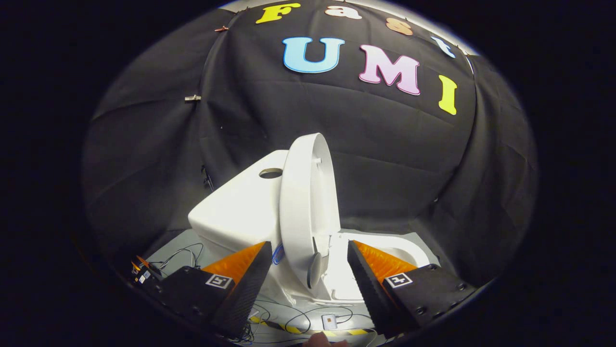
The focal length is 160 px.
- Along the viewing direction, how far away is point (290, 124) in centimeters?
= 80.4
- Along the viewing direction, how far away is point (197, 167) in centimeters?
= 89.8
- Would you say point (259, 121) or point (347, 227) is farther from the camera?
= point (347, 227)
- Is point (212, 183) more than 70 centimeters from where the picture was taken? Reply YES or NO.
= YES
